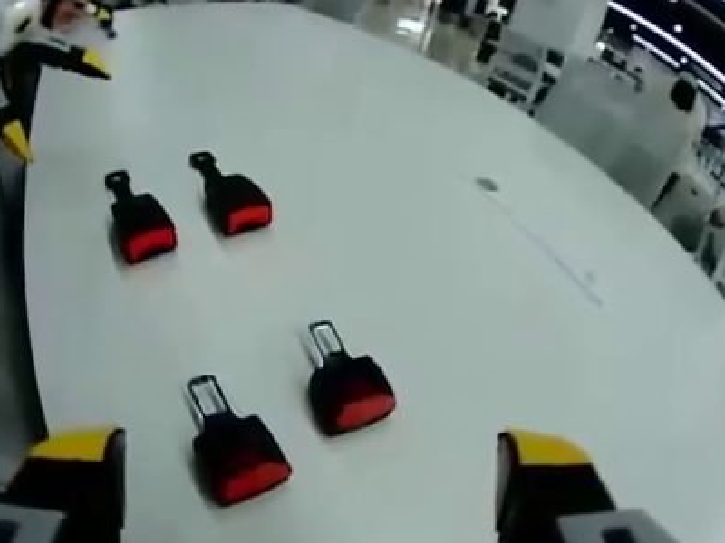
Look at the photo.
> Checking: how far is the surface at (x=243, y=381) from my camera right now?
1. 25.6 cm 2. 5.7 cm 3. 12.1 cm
1
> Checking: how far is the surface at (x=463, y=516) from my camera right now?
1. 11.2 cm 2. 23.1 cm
2
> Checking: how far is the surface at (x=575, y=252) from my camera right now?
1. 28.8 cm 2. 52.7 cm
2
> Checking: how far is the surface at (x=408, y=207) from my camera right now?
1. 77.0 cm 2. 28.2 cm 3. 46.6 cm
3
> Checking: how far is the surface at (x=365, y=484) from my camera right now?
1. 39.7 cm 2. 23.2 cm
2
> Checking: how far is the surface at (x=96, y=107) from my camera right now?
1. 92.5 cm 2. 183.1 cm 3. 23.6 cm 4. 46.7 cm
4
